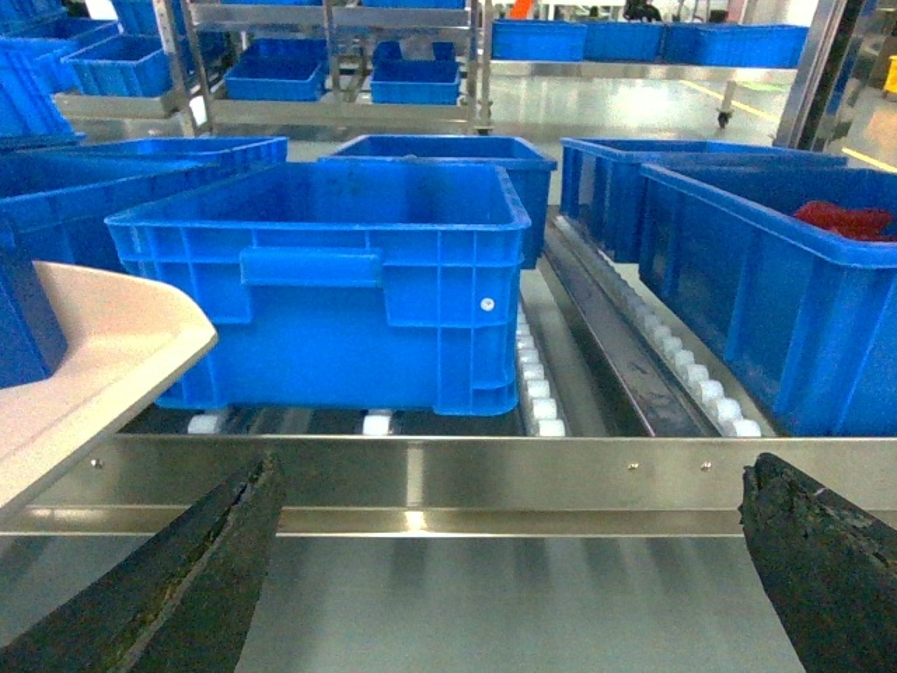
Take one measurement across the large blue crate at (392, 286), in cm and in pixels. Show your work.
Physical size ≈ 27.1 cm
Edge pixels: (163, 281), (517, 290)
Size in the image = √((517 - 163)² + (290 - 281)²) = 354 px
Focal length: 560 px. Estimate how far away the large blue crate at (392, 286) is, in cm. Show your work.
Distance = focal length · physical size / size in the image = 560 · 27.1 / 354 = 42.9 cm
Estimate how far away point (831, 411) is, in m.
0.447
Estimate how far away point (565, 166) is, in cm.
119.3
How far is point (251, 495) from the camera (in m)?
0.085
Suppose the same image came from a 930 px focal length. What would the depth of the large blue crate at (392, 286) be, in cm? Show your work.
Distance = focal length · physical size / size in the image = 930 · 27.1 / 354 = 71.2 cm
